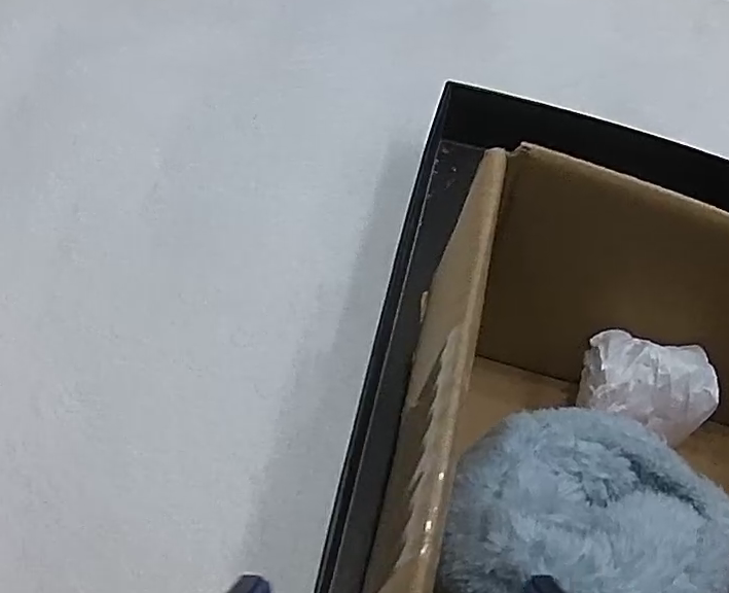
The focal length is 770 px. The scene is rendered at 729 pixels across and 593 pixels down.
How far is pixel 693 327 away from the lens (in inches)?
9.95

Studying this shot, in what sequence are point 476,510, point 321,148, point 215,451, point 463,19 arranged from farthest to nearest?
point 463,19 → point 321,148 → point 215,451 → point 476,510

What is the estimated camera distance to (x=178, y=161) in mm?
366

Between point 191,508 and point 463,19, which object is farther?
point 463,19

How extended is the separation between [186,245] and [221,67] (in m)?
0.148

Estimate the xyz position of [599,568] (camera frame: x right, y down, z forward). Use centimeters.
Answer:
(5.7, 6.4, 17.0)

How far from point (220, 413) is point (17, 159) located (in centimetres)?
18.7

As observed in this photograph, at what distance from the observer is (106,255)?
320 mm

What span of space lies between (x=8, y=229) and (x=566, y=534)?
27.3cm

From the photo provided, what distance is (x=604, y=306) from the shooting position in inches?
10.11

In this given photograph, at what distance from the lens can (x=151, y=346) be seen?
0.951 ft

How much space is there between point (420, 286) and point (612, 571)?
0.550 feet

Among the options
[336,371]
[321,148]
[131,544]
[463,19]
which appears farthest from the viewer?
[463,19]

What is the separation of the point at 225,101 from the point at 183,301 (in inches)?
5.72

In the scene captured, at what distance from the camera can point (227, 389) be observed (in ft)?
0.924

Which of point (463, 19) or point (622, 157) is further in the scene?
point (463, 19)

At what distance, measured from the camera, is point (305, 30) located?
0.466m

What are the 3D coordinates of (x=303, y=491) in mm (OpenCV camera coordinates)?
(-21, 66, 257)

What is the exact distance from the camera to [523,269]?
0.254m

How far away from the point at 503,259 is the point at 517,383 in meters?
0.056

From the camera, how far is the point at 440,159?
0.383 m

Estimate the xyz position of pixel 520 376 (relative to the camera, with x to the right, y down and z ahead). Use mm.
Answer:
(59, 30, 287)

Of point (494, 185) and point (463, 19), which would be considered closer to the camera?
point (494, 185)
